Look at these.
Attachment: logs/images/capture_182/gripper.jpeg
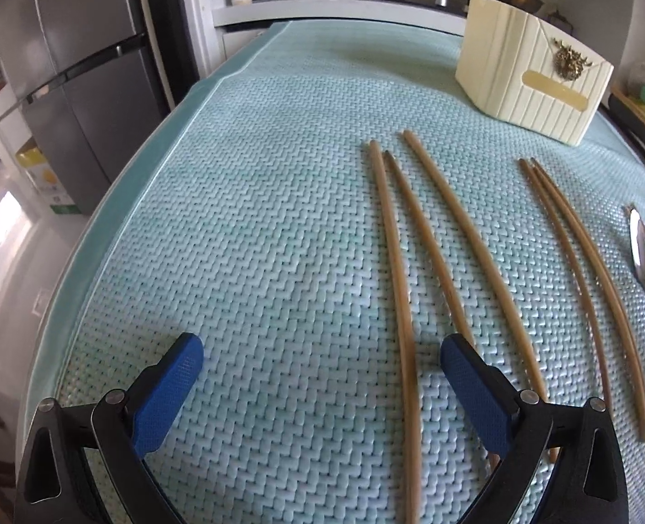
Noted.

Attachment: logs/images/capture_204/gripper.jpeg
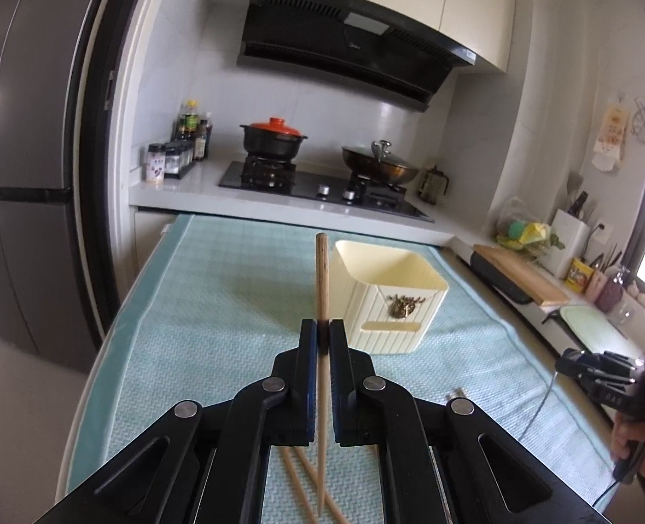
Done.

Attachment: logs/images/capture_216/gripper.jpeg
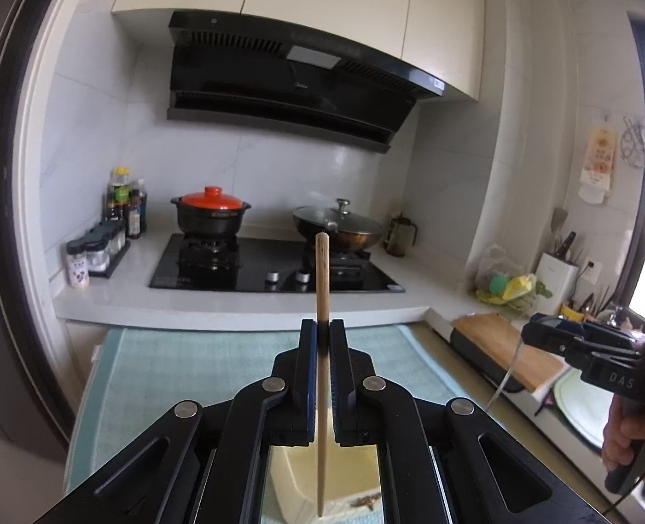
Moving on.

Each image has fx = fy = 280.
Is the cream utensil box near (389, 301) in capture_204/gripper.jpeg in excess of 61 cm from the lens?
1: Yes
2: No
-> 2
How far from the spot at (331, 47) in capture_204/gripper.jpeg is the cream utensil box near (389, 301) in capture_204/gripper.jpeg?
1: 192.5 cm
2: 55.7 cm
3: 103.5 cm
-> 3
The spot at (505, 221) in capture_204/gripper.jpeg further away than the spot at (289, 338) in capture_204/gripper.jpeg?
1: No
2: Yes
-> 2
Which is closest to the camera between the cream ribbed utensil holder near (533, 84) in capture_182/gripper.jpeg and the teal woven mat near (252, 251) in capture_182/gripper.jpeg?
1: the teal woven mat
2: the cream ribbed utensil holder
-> 1
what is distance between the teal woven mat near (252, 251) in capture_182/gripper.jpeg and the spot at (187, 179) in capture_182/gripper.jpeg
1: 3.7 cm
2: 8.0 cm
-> 2
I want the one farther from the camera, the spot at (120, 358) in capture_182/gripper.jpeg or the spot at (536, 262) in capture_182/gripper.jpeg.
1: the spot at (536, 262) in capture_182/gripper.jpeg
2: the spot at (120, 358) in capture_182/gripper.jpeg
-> 1
